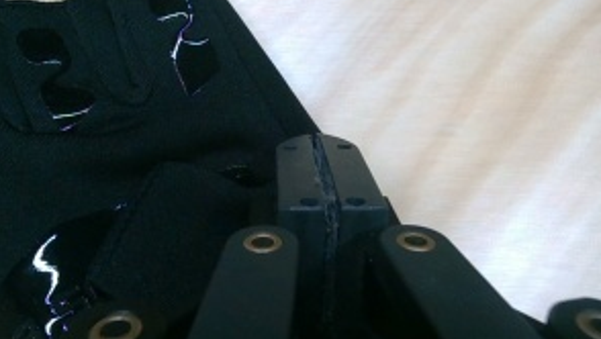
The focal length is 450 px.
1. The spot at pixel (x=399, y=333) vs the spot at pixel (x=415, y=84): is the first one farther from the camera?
no
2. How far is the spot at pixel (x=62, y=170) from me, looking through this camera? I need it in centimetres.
Its depth is about 9.8 centimetres.
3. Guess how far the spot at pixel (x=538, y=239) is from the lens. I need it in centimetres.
I'd say 11.6 centimetres.
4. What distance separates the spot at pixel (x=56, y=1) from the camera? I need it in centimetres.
11.5 centimetres from the camera.
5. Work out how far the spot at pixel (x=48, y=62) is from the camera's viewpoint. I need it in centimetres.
The camera is 10.9 centimetres from the spot at pixel (x=48, y=62).
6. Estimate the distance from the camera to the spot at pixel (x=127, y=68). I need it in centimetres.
Roughly 11.3 centimetres from the viewpoint.
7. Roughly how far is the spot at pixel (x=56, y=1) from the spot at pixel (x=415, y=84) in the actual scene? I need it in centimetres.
Roughly 10.0 centimetres.
